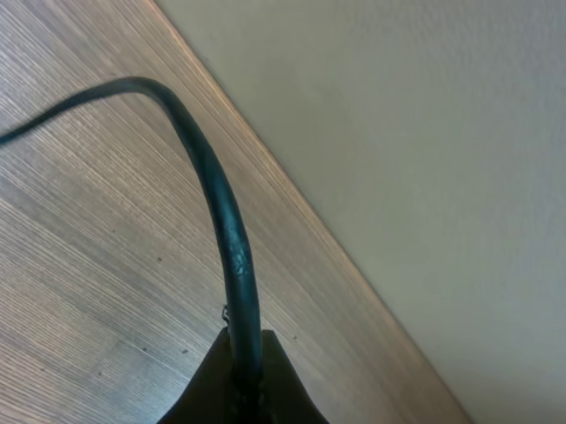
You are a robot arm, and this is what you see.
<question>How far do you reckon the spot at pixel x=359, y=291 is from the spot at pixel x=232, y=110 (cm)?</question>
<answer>35 centimetres.</answer>
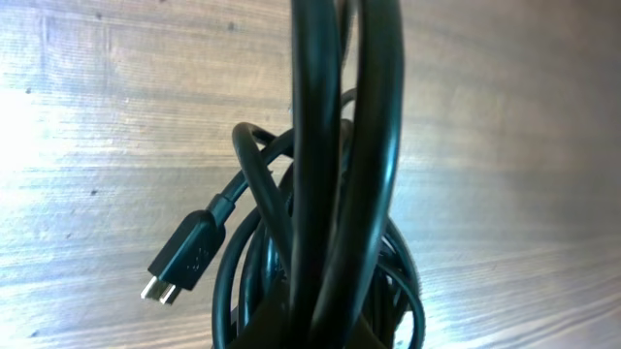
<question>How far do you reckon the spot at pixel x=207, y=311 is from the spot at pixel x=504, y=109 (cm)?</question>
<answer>42 centimetres.</answer>
